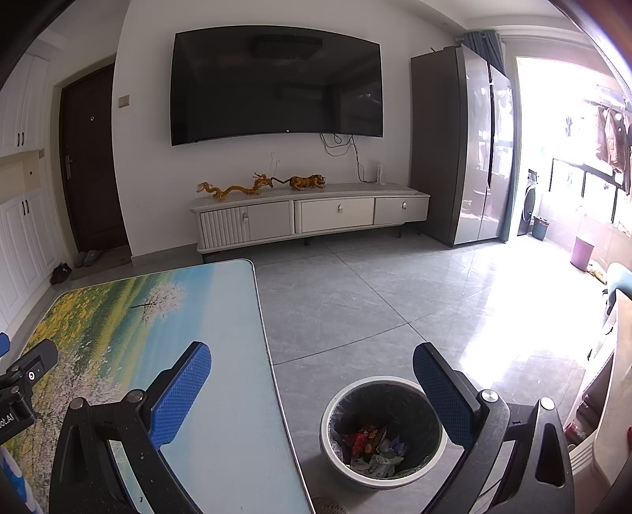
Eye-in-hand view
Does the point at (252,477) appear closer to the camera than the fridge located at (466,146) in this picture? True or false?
True.
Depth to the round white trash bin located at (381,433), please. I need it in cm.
48.7 centimetres.
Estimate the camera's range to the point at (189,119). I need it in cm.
I'd say 116.0 centimetres.
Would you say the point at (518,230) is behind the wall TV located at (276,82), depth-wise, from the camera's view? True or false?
True.
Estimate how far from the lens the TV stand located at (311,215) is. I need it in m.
About 1.563 metres.
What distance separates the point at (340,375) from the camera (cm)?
I'd estimate 79.3 centimetres.
